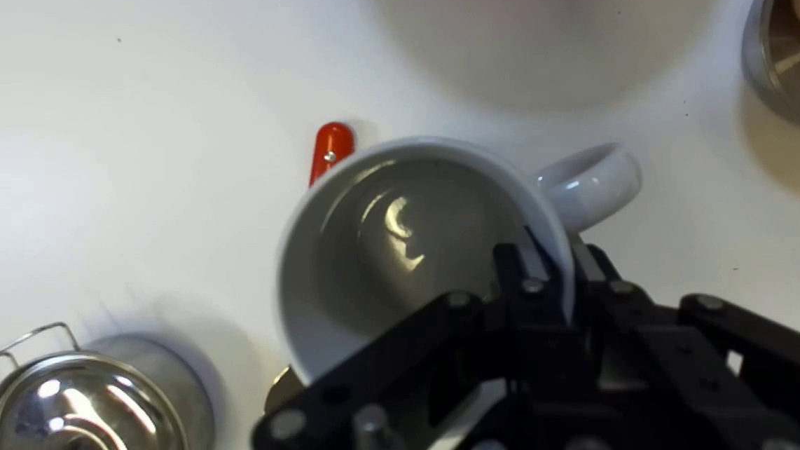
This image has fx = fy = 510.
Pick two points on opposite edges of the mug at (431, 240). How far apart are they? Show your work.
True size ≈ 12.6 cm
Edge pixels: (278, 280), (640, 187)
Size in pixels = √((640 − 278)² + (280 − 187)²) = 374 px
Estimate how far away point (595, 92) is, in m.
0.246
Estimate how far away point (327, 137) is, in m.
0.244
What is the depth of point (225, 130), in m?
0.256
